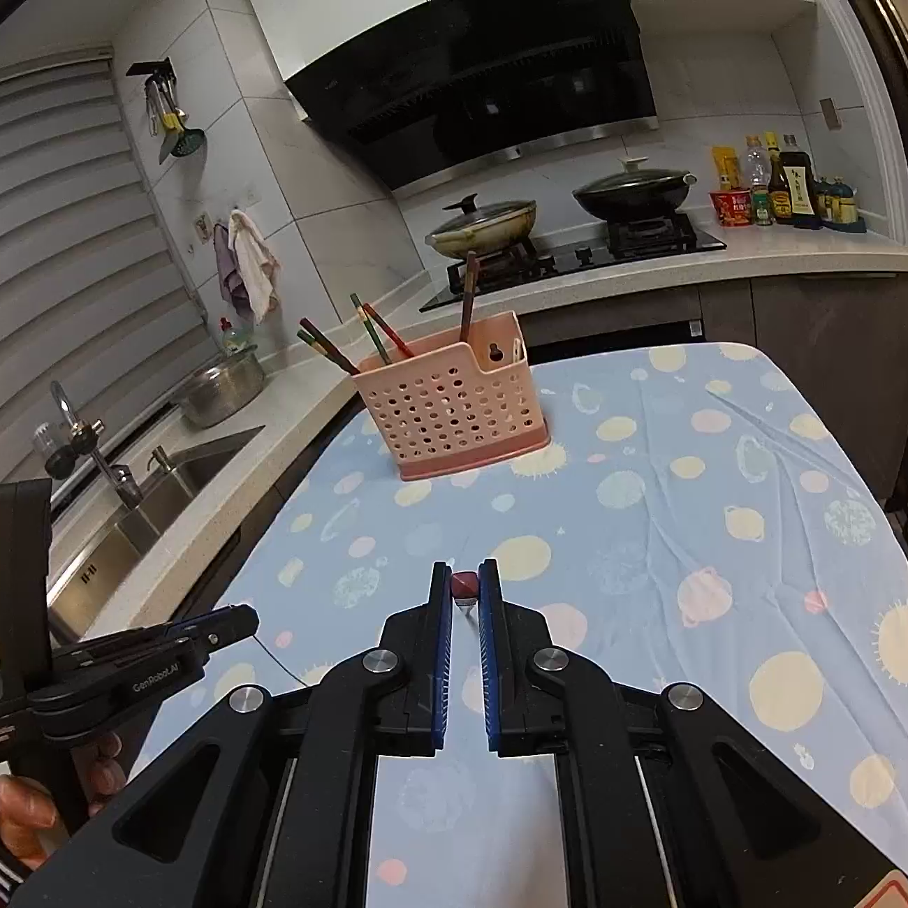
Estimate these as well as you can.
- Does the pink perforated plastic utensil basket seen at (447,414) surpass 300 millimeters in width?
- No
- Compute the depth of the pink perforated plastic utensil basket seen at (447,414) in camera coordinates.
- Approx. 0.463 meters
